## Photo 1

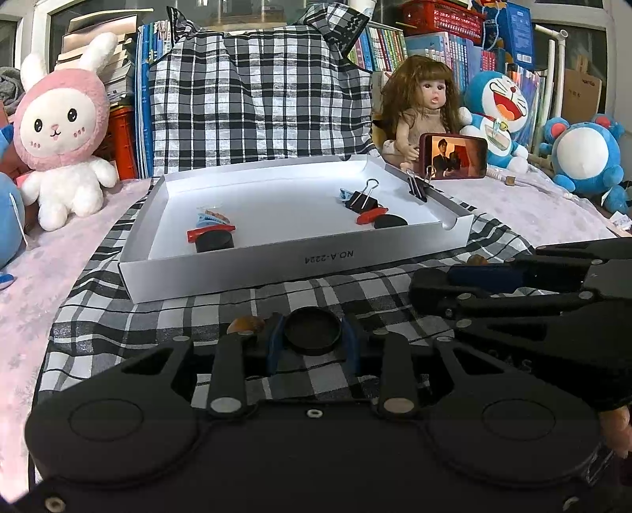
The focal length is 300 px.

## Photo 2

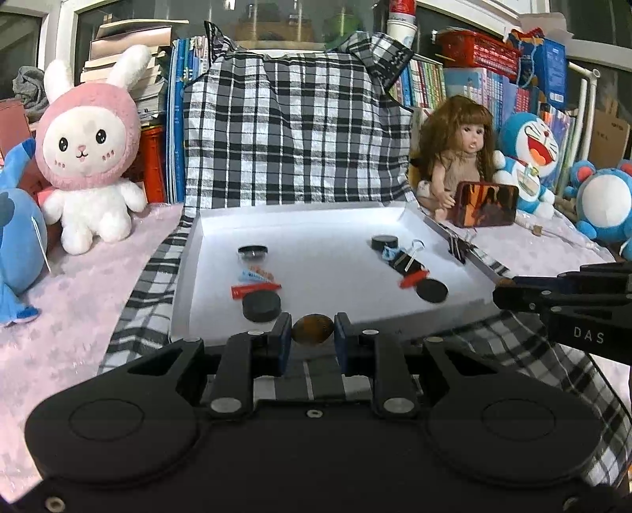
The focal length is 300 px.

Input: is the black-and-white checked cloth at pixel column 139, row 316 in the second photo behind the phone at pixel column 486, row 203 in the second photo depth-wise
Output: No.
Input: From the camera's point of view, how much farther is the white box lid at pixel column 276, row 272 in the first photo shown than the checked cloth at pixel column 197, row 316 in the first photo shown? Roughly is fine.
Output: Around 28 mm deeper.
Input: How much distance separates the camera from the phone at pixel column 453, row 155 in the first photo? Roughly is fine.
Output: About 463 mm.
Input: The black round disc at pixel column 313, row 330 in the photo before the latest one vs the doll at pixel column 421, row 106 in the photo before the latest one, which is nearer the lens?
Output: The black round disc is closer to the camera.
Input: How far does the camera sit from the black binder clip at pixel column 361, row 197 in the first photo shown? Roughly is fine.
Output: That's 320 mm.
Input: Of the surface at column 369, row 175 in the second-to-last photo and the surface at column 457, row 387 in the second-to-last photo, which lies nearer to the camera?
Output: The surface at column 457, row 387 in the second-to-last photo, it seems.
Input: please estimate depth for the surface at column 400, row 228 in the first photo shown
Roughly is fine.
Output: Its depth is about 224 mm.
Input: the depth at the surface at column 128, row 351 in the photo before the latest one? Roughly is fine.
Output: 149 mm, roughly.
